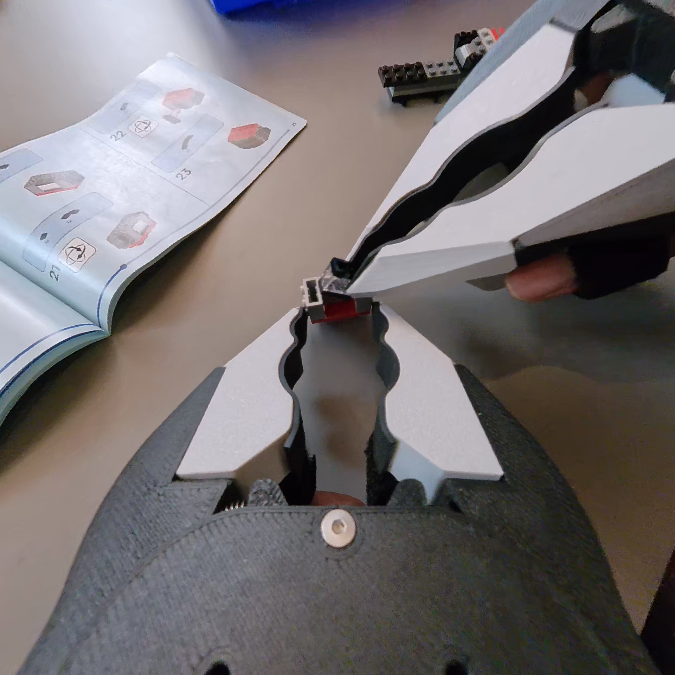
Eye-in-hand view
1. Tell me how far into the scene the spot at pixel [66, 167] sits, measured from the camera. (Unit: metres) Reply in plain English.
Roughly 0.174 meters from the viewpoint.
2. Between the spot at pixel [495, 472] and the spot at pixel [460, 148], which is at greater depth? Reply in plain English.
It's the spot at pixel [460, 148].
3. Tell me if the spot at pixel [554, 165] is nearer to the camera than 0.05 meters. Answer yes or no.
No.
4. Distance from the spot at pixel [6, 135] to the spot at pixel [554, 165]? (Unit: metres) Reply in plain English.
Just about 0.320 meters.
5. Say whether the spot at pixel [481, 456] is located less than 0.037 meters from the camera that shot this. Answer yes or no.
No.
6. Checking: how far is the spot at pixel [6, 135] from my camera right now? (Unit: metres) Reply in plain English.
The camera is 0.193 meters from the spot at pixel [6, 135].
